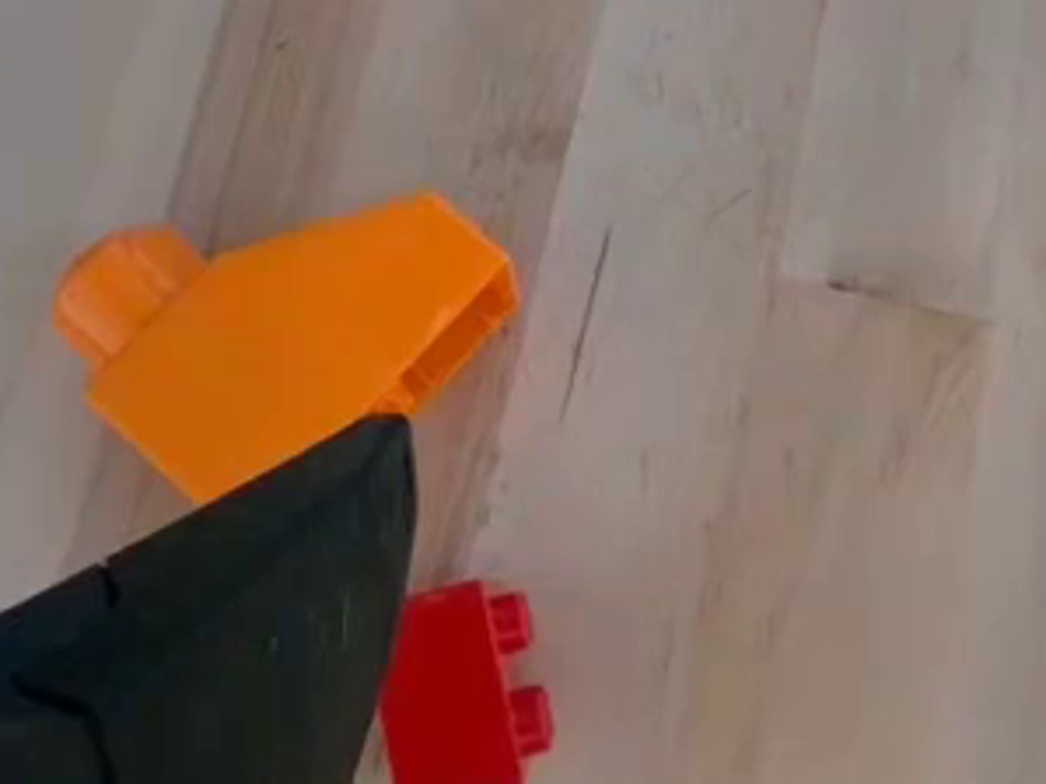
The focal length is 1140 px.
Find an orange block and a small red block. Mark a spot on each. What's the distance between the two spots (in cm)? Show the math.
Orange block: at (295, 341), depth ≈ 18.7 cm
Small red block: at (453, 701), depth ≈ 17.5 cm
Offset in the image plane ≈ 6.2 cm
Depth offset = 18.7 - 17.5 = 1.2 cm
Distance = sqrt(offset in the image plane^2 + depth offset^2) = sqrt(6.2^2 + 1.2^2) = 6.3 cm
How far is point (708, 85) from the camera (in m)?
0.239
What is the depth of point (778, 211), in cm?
23.3
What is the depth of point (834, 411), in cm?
22.3
